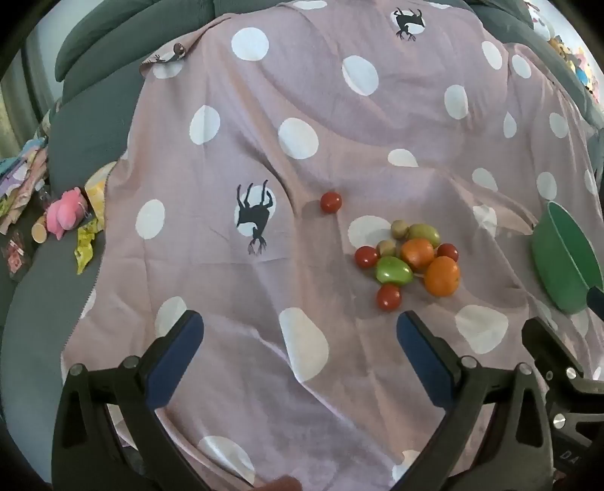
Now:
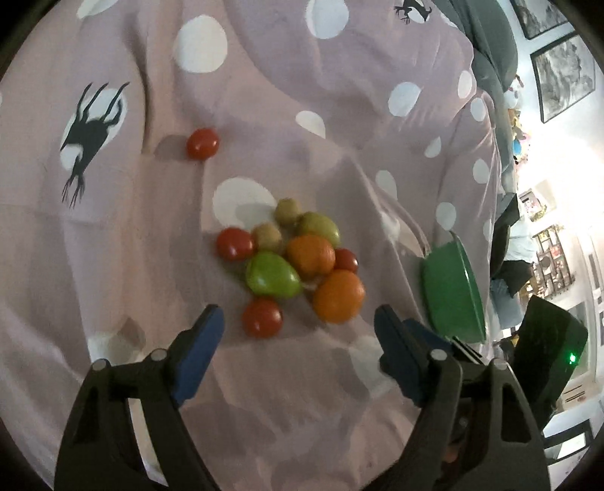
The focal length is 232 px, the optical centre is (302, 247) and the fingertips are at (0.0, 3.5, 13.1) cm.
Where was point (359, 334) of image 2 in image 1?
[466, 304]
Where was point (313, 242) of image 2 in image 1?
[414, 243]
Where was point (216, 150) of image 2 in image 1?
[341, 203]
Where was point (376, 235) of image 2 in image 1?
[472, 226]
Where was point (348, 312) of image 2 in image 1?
[450, 287]
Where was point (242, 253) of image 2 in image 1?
[371, 261]
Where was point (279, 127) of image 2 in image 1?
[379, 173]
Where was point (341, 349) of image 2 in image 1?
[449, 316]
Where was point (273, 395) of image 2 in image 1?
[397, 346]
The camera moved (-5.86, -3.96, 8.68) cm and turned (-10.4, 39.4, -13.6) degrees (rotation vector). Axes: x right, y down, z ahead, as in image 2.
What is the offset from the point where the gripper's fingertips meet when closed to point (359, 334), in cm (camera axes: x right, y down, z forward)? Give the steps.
Same point in image 1: (466, 304)
Lens distortion: too large to triangulate
Depth by eye ≈ 20.1 cm
Right of the camera ≈ 5.4 cm
Down from the camera ≈ 8.1 cm
Offset = (right, down, depth) − fingertips = (5.4, 8.1, 20.1) − (0.0, 3.5, 13.1) = (5.4, 4.6, 7.0) cm
Between the fingers? no
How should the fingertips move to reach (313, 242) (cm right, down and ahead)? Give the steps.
Same point in image 1: (414, 243)
Lens distortion: too large to triangulate
Depth by eye ≈ 18.6 cm
Right of the camera = (x − centre x) × depth ÷ focal length = (313 − 302) × 18.6 ÷ 232 = 0.9 cm
Down from the camera = (y − centre y) × depth ÷ focal length = (242 − 247) × 18.6 ÷ 232 = -0.4 cm
Offset = (right, down, depth) − fingertips = (0.9, -0.4, 18.6) − (0.0, 3.5, 13.1) = (0.9, -3.9, 5.5) cm
Between the fingers? no
